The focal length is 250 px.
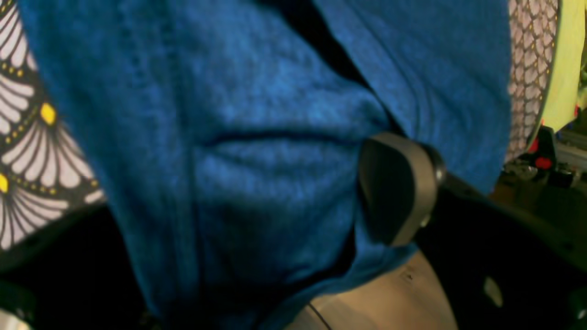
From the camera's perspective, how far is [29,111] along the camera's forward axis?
72mm

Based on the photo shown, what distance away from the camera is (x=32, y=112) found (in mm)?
72

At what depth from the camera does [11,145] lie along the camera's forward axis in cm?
7.3

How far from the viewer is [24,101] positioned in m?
0.071
